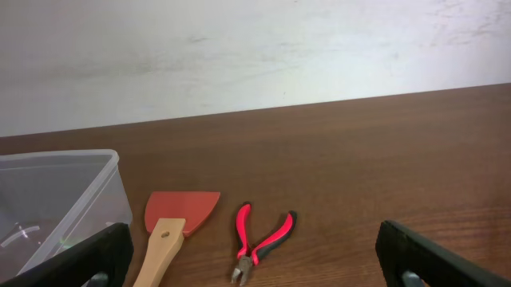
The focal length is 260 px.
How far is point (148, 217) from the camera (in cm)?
33.2
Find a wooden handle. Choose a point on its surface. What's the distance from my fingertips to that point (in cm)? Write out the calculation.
Where the fingertips would meet: at (254, 236), depth ≈ 9.5 cm
Wooden handle: at (173, 227), depth ≈ 30.7 cm
Ahead = object depth − fingertip depth = 30.7 − 9.5 = 21.2 cm
Right of the fingertips ≈ -9.8 cm
Down from the fingertips ≈ 6.5 cm
Straight-line distance = √(ahead² + right² + down²) = √(21.2² + (-9.8)² + 6.5²) = 24.2 cm
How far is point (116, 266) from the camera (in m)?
0.085
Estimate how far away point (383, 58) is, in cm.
61.4
